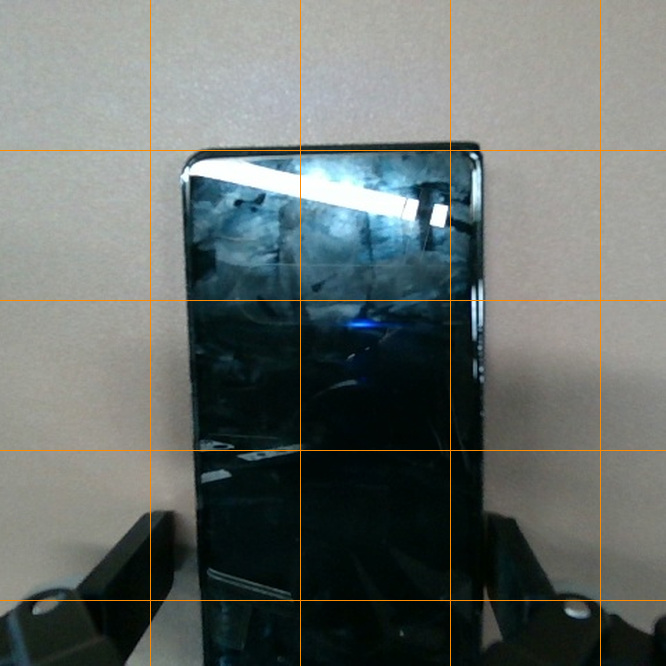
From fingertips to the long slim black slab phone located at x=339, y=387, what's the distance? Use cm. Around 6.1 cm
